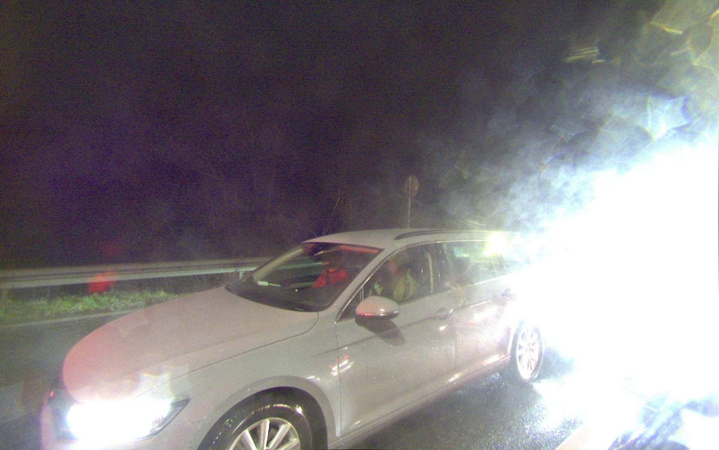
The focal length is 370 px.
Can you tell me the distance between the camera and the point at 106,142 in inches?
542

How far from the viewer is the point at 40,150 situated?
2056cm

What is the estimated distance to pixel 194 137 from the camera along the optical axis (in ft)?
51.3

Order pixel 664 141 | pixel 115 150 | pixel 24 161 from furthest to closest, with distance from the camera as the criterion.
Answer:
1. pixel 664 141
2. pixel 24 161
3. pixel 115 150

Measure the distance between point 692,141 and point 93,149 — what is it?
74578 mm

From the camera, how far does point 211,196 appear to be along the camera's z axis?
56.5 feet

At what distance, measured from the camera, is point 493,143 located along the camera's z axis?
24.6 meters

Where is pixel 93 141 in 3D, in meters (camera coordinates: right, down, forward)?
(-9.04, -2.62, 12.88)

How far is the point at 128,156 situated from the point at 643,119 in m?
50.3

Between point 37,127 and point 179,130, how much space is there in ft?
58.5

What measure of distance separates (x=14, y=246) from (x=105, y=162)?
507 inches

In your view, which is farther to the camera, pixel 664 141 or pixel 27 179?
pixel 664 141

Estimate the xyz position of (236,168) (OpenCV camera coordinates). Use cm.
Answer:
(-568, -240, 1791)

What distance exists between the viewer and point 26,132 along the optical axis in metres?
22.3

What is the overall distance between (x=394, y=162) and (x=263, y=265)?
67.4 feet

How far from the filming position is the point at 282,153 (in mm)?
16915

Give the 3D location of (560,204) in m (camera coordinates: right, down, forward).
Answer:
(16.36, -1.22, 29.60)

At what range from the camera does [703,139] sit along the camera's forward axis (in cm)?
5457

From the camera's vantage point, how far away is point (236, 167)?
17.9 metres

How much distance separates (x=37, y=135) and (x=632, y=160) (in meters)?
48.2

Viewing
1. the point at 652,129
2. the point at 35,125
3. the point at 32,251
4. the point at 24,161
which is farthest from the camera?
the point at 652,129

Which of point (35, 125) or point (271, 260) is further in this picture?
point (35, 125)

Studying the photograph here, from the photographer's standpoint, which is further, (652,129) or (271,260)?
(652,129)
